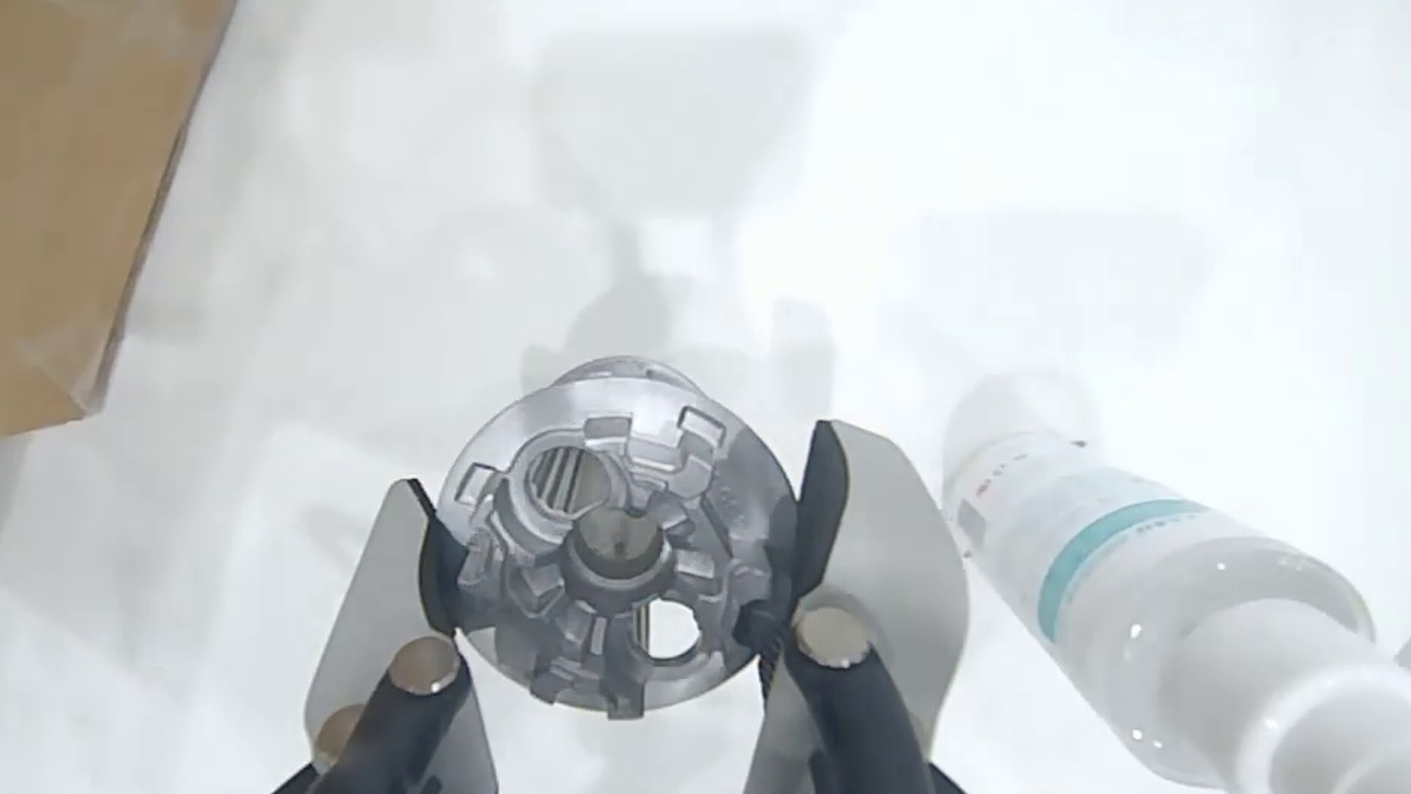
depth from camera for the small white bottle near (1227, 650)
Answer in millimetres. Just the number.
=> 98
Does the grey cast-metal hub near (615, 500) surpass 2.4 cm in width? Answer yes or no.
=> yes
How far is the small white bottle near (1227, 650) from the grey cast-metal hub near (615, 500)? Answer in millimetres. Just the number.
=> 89
